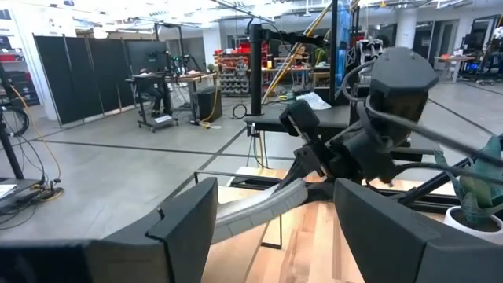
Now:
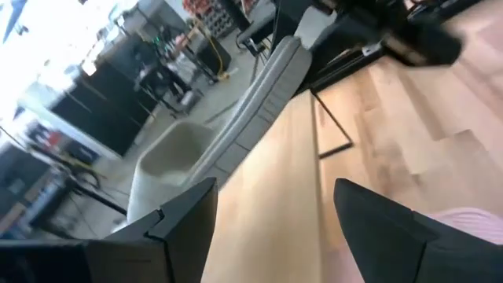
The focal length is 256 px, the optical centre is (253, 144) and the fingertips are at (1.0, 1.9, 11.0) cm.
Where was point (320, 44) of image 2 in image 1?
[312, 189]
